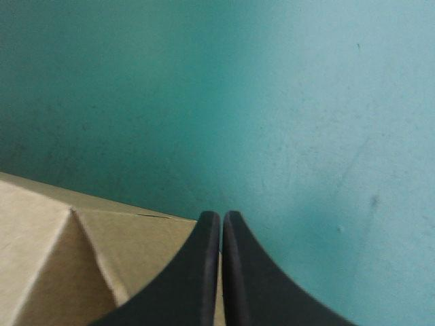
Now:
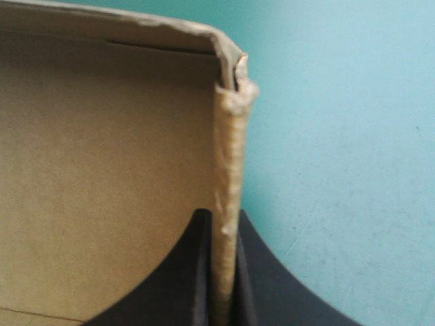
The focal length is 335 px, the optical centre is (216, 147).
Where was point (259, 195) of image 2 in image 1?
[243, 116]
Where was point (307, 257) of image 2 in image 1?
[275, 155]
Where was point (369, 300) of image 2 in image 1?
[315, 180]
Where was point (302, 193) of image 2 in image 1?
[274, 112]
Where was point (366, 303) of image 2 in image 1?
[313, 182]
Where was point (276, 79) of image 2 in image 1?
[256, 24]
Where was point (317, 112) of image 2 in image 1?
[286, 49]
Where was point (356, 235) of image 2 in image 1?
[309, 139]
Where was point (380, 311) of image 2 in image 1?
[322, 186]
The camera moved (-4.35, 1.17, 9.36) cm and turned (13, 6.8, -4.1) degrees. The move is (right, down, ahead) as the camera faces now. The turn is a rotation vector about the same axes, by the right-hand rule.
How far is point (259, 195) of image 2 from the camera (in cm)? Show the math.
Same point in image 1: (243, 116)
Lens distortion: small
Corrected for the turn = (243, 116) rotated by (-13, -6.8, 4.1) degrees = (202, 193)
Shift in x = 202 - 259 = -57 px
Pixels from centre = 202 - 216 = -14 px
Depth = (focal length * move right - pixels from centre * move ahead) / shift = (335 * (-4.35) - (-14) * 9.36) / (-57) = (-1457.25 - (-131.04)) / (-57) = -1326.21 / (-57) = 23.3 cm
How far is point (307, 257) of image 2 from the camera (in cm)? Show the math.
Same point in image 1: (275, 155)
Lens distortion: small
Corrected for the turn = (275, 155) rotated by (-13, -6.8, 4.1) degrees = (232, 235)
Shift in x = 232 - 307 = -75 px
Pixels from centre = 232 - 216 = 16 px
Depth = (focal length * move right - pixels from centre * move ahead) / shift = (335 * (-4.35) - 16 * 9.36) / (-75) = (-1457.25 - 149.76) / (-75) = -1607.01 / (-75) = 21.4 cm
